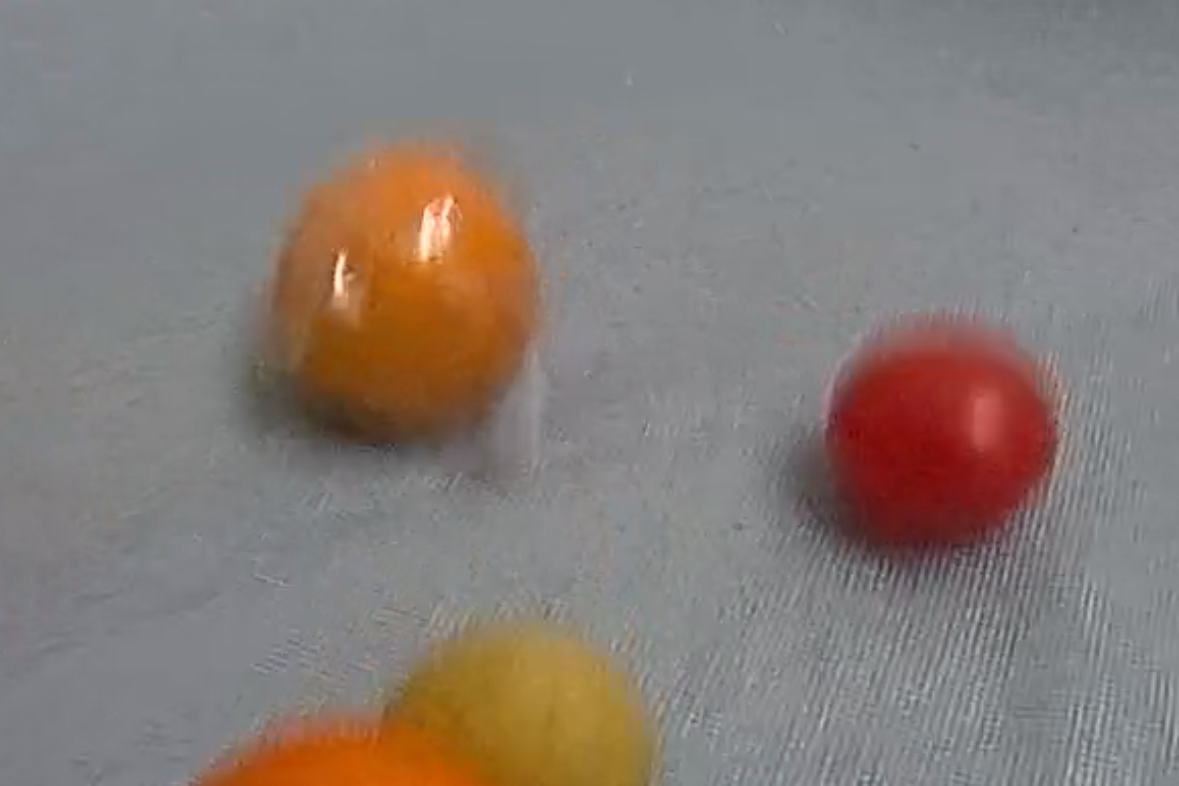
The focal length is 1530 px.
Q: Which way should the wrist shift in the image, right or left, to go from hovering above the fruit at (518, 695) to hovering above the cherry tomato at (947, 410)?
A: right
Q: If you numbered the cherry tomato at (947, 410) and the fruit at (518, 695) from left to right, which would get number 1: the fruit at (518, 695) or the cherry tomato at (947, 410)?
A: the fruit
